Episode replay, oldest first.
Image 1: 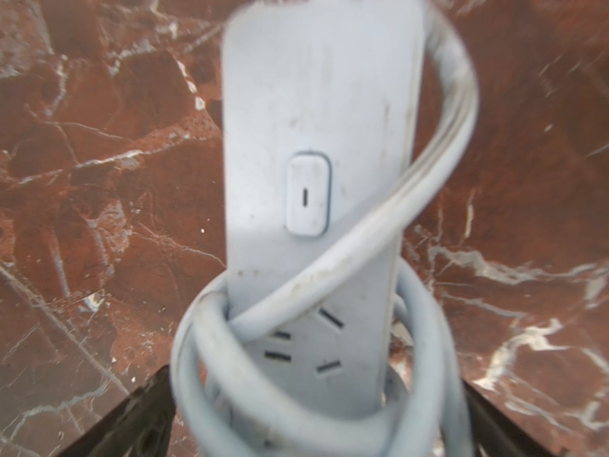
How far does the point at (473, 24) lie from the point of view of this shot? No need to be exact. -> Depth: 0.12 m.
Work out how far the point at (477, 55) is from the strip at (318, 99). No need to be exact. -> The distance is about 0.10 m.
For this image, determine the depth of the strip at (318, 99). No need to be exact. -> 0.06 m.
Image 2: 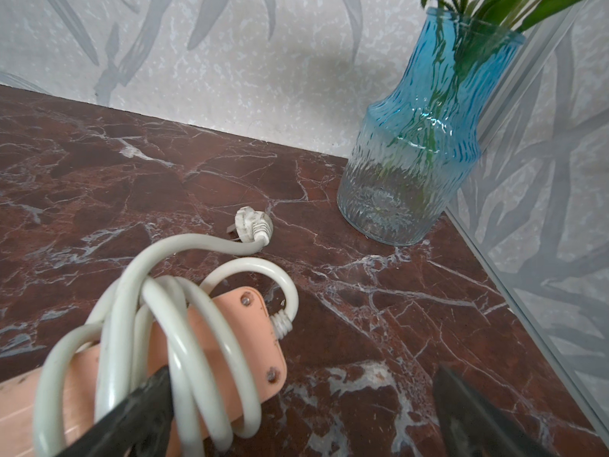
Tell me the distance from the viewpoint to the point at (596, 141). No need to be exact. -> 0.30 m or so.
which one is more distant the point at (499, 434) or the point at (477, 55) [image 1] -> The point at (477, 55) is more distant.
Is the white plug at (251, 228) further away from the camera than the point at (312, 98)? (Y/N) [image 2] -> N
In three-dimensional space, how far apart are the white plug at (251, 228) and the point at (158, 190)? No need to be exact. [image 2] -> 0.13 m
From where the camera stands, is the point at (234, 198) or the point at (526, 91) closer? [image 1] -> The point at (234, 198) is in front.
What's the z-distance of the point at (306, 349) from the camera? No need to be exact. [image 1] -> Approximately 0.07 m.
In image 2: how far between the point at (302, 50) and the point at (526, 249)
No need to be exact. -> roughly 0.42 m
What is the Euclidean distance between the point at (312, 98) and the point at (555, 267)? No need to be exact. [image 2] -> Somewhere around 0.40 m.
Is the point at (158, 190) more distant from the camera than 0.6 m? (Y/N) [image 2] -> N
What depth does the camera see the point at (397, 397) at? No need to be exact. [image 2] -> Estimated at 0.18 m.
